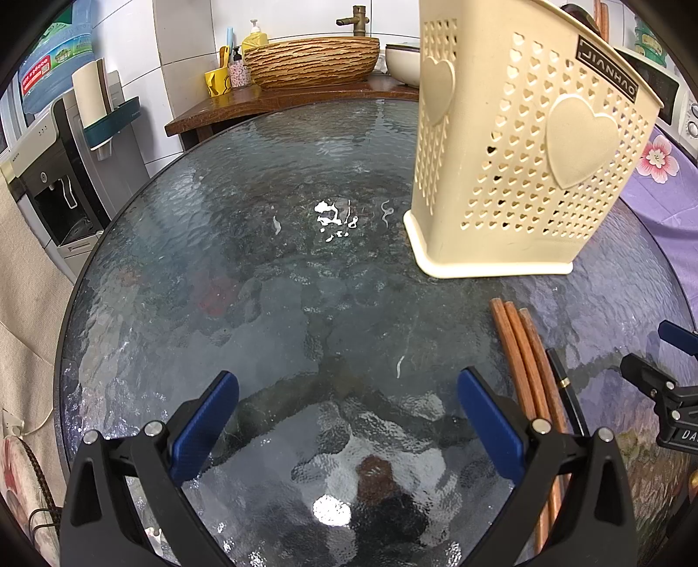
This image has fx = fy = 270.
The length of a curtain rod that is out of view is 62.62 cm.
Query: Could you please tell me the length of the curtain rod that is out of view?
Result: The curtain rod is 62.62 cm long.
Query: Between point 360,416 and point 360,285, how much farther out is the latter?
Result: approx. 0.042 m
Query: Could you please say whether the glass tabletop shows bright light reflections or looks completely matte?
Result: Bright light reflections
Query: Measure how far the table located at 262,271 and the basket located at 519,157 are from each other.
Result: approx. 0.152 m
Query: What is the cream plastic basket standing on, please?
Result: The glass tabletop
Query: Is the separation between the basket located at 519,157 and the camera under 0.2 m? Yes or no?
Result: yes
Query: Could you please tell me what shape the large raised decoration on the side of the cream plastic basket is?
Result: Heart-shaped
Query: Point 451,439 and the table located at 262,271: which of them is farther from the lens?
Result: the table located at 262,271
